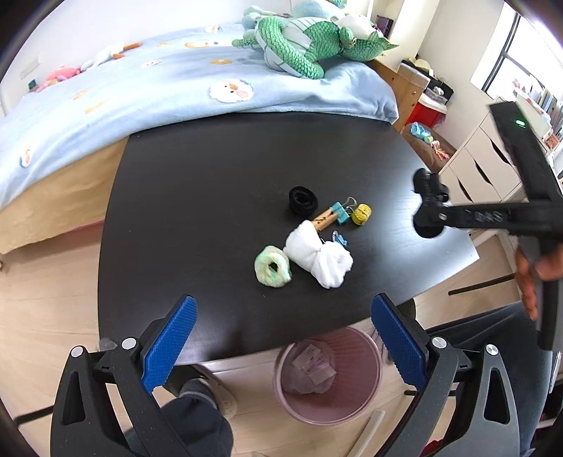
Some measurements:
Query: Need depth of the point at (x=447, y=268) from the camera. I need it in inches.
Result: 10.3 inches
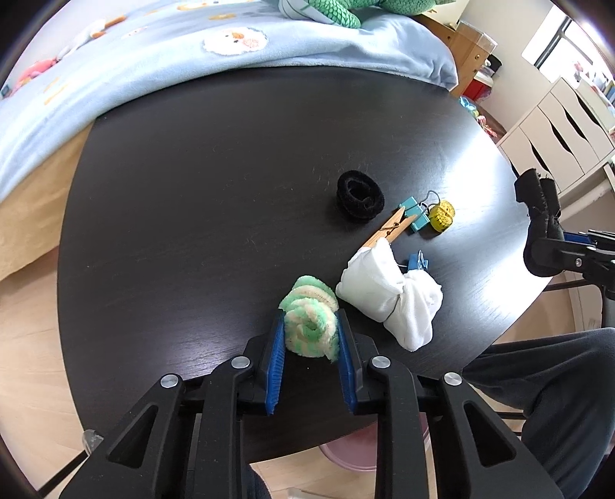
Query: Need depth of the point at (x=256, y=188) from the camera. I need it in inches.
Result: 6.5 inches
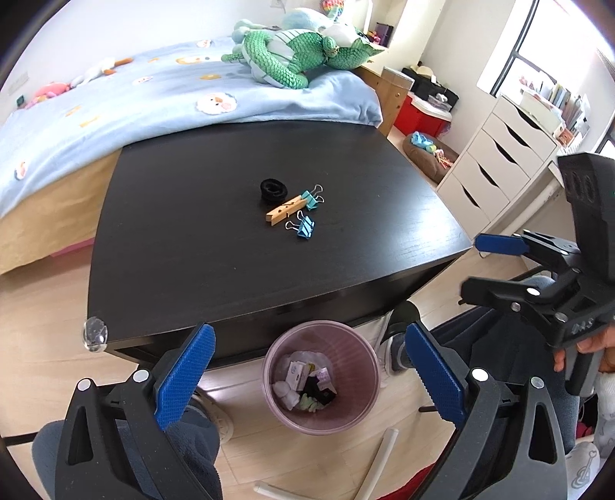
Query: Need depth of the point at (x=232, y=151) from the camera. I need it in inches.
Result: 13.9 inches
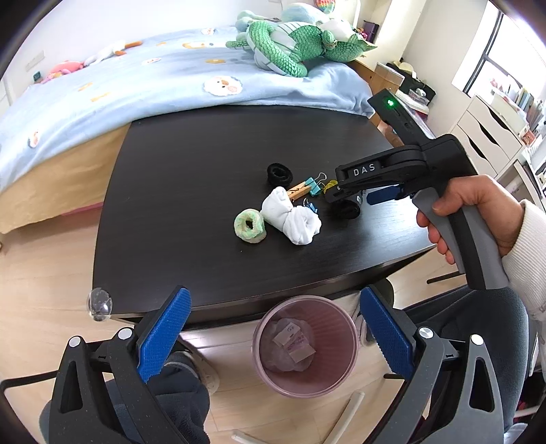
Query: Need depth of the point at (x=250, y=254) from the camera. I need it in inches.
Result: 9.2 inches
